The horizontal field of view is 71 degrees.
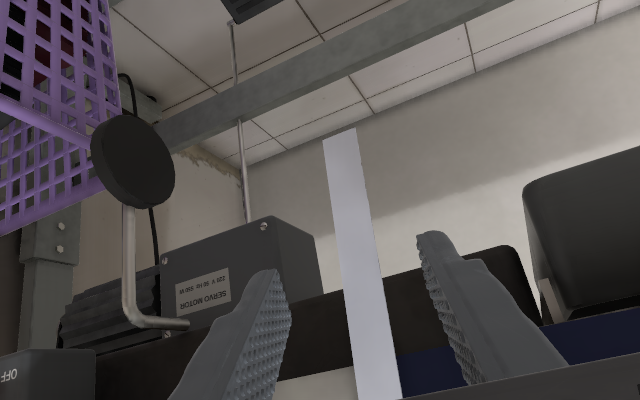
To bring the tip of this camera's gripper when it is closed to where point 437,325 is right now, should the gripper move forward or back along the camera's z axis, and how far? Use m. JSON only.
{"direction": "forward", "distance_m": 0.107}

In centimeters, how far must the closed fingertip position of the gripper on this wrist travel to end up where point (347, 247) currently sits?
2.1

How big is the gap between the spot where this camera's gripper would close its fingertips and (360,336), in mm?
25

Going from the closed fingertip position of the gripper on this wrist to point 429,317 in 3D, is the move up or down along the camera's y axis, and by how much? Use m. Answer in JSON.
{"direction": "down", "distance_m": 0.045}

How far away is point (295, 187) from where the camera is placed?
138.1cm

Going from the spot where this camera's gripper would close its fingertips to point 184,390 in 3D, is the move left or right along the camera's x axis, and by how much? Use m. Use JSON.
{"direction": "left", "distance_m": 0.046}

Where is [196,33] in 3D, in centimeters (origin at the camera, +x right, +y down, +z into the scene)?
(-25.8, -34.8, 94.0)

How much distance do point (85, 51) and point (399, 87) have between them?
2.788 ft

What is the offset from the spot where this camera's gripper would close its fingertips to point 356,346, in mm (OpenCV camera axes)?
(2, 29, 4)

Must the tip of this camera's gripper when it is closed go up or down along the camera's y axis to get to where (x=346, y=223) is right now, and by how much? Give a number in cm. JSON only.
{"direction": "up", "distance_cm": 2.1}

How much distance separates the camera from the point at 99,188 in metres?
0.551

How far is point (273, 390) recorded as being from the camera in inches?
5.48

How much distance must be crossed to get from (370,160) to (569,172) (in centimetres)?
109.3

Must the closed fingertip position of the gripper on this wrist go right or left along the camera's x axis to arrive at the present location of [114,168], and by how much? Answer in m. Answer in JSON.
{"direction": "left", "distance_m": 0.170}

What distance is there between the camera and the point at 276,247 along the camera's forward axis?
0.449 metres

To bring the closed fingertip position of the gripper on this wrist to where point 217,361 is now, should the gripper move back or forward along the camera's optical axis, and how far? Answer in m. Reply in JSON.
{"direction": "back", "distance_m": 0.064}

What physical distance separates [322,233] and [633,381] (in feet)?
4.052

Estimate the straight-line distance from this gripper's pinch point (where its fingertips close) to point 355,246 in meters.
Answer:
0.020

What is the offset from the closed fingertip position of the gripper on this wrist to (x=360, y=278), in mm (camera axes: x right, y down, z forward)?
(4, 2, 11)

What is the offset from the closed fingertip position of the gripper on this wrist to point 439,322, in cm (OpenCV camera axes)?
(6.4, 4.7, 10.7)
